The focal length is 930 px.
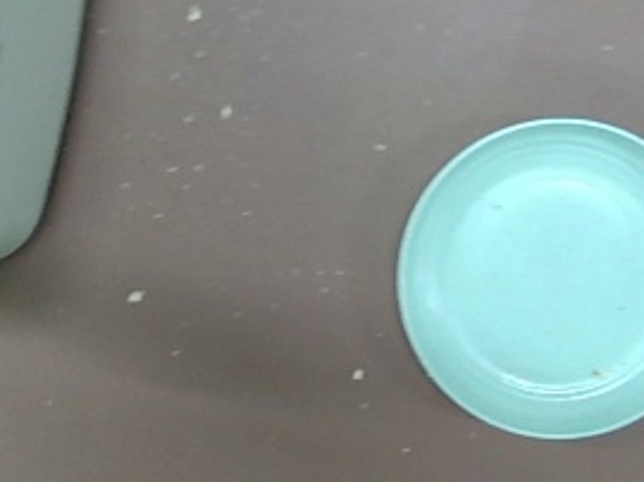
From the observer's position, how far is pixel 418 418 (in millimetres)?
606

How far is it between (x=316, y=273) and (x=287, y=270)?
0.02 m

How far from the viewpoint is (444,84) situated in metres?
0.58

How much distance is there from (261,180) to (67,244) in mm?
132

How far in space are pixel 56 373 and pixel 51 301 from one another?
4.7 centimetres

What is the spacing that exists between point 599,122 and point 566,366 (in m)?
0.16

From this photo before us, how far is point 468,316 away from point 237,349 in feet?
0.49

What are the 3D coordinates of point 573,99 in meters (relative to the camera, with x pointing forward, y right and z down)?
(0.572, 0.160, -0.090)

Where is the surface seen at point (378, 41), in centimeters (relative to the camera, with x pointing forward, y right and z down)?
(58.1, 3.6, -12.7)

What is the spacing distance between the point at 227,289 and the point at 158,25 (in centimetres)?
17.6

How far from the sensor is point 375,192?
592 millimetres

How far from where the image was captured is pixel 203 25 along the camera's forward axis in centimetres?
59.1

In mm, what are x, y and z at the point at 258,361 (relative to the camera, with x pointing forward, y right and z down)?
(613, -40, 77)

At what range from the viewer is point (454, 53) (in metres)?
0.58

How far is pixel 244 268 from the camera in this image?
60.7 centimetres

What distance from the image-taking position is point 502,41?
0.57m

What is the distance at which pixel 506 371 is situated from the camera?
23.20 inches

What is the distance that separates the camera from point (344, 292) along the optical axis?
602 millimetres
